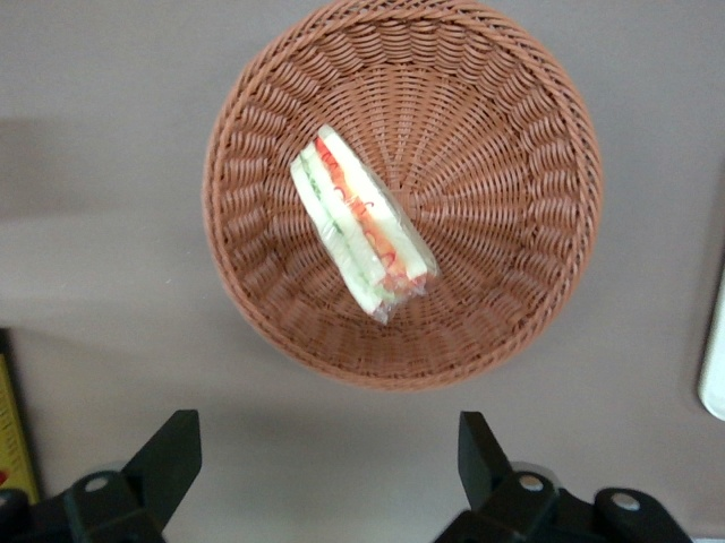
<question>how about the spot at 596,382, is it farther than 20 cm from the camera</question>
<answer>Yes</answer>
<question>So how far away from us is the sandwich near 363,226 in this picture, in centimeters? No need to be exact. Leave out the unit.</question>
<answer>28</answer>
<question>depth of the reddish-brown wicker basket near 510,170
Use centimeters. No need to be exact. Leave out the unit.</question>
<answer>35</answer>
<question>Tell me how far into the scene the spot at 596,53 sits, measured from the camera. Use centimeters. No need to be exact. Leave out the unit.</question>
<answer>34</answer>
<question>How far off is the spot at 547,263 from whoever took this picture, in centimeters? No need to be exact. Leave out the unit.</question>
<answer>34</answer>
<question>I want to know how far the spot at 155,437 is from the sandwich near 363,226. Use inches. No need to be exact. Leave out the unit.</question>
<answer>7</answer>
